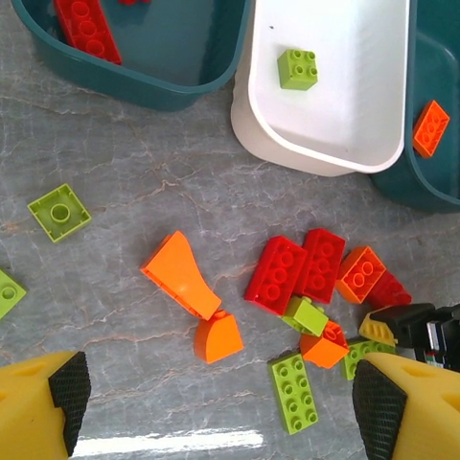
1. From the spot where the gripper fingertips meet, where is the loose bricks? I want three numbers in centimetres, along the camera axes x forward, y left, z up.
(24.5, -9.0, -2.5)
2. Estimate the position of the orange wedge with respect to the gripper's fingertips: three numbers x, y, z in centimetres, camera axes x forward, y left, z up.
(19.1, 3.2, 0.0)
